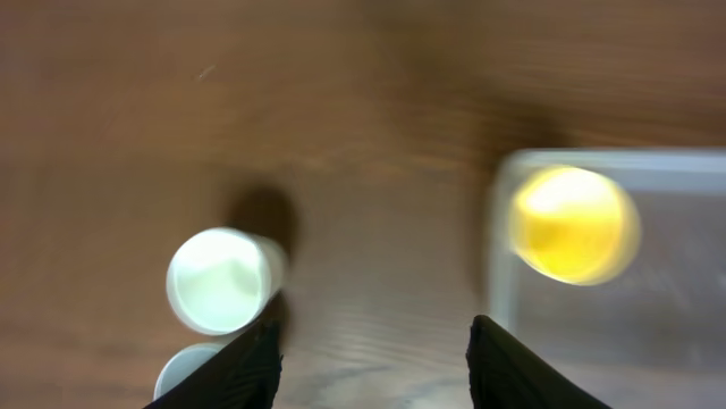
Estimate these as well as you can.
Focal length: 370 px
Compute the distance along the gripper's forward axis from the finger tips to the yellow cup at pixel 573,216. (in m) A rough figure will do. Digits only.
0.17
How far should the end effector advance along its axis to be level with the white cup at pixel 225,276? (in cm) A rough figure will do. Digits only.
21
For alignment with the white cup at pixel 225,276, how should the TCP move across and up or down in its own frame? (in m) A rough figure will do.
0.13 to the left / 0.14 down
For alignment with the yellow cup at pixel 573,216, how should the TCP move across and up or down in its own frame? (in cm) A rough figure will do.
15 to the right / 6 down
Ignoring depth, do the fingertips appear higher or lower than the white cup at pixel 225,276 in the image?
lower
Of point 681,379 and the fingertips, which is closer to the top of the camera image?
the fingertips
